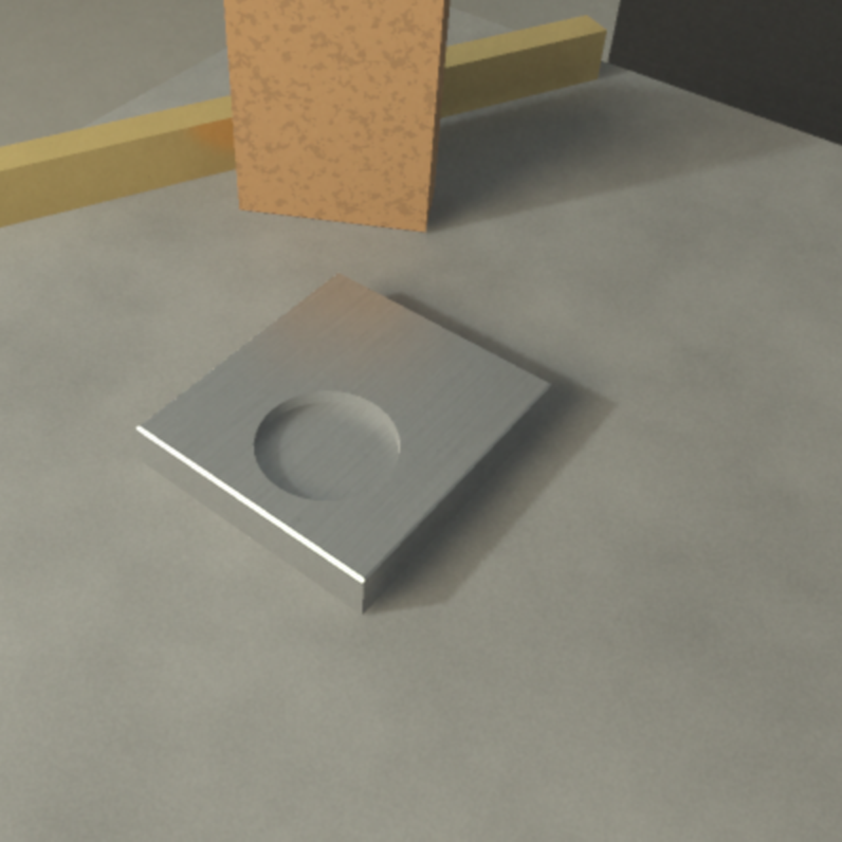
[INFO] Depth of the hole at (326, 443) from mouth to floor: 4mm
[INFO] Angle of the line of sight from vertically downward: 43°
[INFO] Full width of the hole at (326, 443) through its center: 33mm
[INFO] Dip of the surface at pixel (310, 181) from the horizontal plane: 90°
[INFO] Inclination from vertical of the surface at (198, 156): 0°
